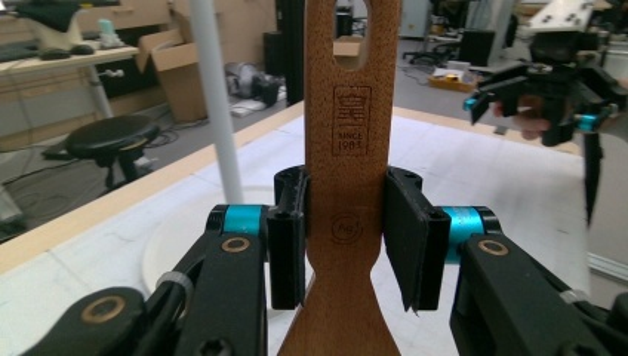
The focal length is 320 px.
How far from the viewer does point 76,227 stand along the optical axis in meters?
0.402

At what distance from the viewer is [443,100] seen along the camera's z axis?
2.622m

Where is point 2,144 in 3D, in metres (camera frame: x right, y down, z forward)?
(-1.945, -0.209, 1.992)

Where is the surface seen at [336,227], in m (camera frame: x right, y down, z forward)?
(0.007, 0.015, 0.098)

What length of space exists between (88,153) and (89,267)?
2.955 feet

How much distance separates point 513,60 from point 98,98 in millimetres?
3946

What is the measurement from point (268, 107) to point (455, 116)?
1.403 meters

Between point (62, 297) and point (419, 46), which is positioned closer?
point (62, 297)

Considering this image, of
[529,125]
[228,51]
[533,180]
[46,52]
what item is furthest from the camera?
[228,51]

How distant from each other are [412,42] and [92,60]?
170.84 inches

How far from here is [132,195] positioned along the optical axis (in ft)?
1.526

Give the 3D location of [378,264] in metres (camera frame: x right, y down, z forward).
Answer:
(0.068, 0.091, 0.339)

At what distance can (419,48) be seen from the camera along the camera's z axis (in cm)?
426.3

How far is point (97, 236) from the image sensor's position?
0.381 m

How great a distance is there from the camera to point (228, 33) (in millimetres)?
2977

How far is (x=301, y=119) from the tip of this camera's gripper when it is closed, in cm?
58.9

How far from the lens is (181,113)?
7.577 feet

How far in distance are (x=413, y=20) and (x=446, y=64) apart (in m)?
1.866

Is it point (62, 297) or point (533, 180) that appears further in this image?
point (533, 180)

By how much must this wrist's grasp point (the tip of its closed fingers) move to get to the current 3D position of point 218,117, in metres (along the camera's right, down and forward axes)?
(-0.093, -0.060, 0.165)

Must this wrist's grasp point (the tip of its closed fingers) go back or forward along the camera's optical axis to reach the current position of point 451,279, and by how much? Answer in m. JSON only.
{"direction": "forward", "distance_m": 0.205}

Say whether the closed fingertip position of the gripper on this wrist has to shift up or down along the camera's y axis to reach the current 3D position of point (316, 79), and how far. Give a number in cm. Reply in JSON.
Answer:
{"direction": "up", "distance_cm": 3.5}

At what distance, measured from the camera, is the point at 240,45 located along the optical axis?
122.95 inches

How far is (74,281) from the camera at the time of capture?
32.4 cm

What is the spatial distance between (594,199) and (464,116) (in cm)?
200.9

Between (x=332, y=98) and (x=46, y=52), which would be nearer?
(x=332, y=98)

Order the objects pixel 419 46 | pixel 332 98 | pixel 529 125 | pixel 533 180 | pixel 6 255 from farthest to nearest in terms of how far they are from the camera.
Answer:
pixel 419 46 → pixel 533 180 → pixel 529 125 → pixel 6 255 → pixel 332 98
